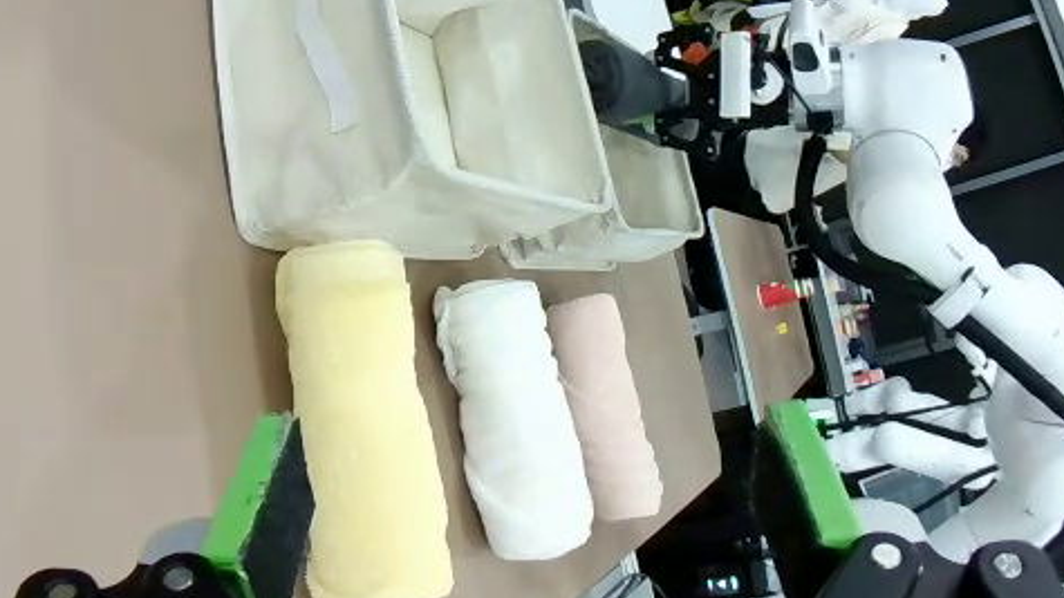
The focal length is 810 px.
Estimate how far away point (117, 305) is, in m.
0.365
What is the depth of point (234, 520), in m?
0.110
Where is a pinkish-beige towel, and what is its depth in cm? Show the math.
Location: (590, 337)
Edges: (579, 298), (633, 515)
Apparent span = √((633 − 579)² + (515 − 298)²) = 224 px
Real span ≈ 21.1 cm
Distance from the camera = focal length × real span ÷ apparent span = 810 × 21.1 ÷ 224 = 76.3 cm
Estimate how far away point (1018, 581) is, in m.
0.082
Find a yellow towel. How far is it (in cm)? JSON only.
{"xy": [379, 561], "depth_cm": 39.1}
